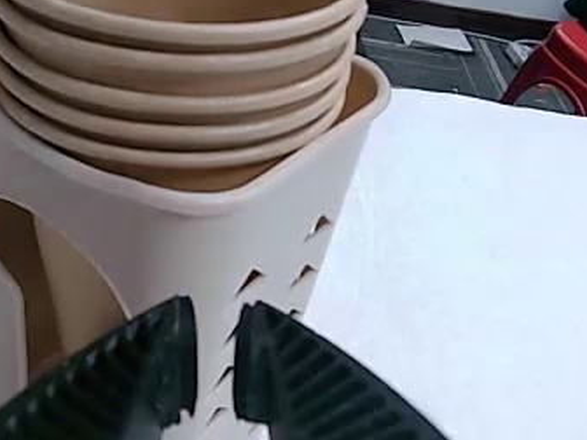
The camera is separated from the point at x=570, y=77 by 1.264 m.
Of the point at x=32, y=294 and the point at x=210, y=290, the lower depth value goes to the point at x=210, y=290.
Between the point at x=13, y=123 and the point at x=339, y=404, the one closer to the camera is the point at x=339, y=404.
